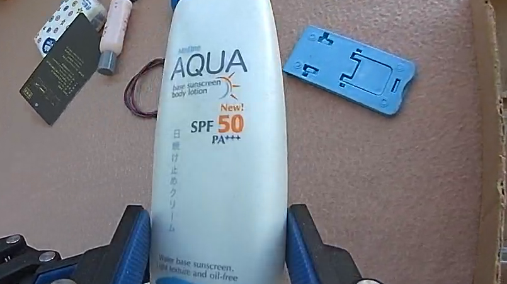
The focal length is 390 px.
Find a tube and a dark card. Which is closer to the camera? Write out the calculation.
Tube: pixel (222, 145), depth ~ 11.3 cm
Dark card: pixel (62, 70), depth ~ 33.5 cm
Compare the depths: 11.3 < 33.5
Answer: tube
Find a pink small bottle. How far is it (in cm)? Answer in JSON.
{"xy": [112, 32], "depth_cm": 31.7}
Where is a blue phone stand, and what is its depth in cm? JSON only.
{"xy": [358, 73], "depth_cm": 21.7}
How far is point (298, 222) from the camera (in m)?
0.106
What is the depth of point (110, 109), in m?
0.308
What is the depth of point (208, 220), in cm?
10.9
